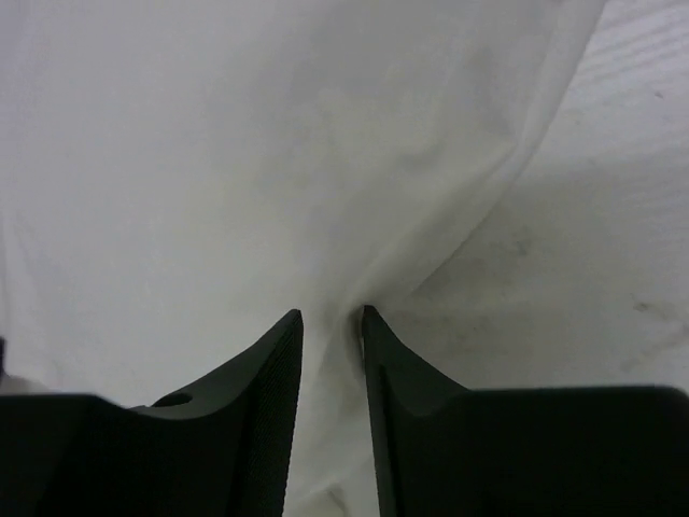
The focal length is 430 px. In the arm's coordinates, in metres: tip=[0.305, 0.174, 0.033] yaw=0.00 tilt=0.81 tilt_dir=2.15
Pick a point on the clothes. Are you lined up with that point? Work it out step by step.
Clothes: pixel (270, 162)
Spot straight below the gripper: (349, 307)
Error right in the image ≈ -0.035 m
Error up in the image ≈ 0.054 m
Image right, in the arm's axes = (cos(yaw), sin(yaw)) = (cos(0.00), sin(0.00)) = (1.000, 0.000)
Image up, in the arm's axes = (-sin(yaw), cos(yaw)) = (0.000, 1.000)
Move = error right × image right + error up × image up = -0.035 × (1.000, 0.000) + 0.054 × (0.000, 1.000) = (-0.035, 0.054) m
Goal = tip + move = (0.305, 0.174) + (-0.035, 0.054) = (0.270, 0.228) m
Length of the move = √((-0.035)² + 0.054²) = 0.064 m
Lined up (within 0.02 m)? 0.064 ≥ 0.02, so no
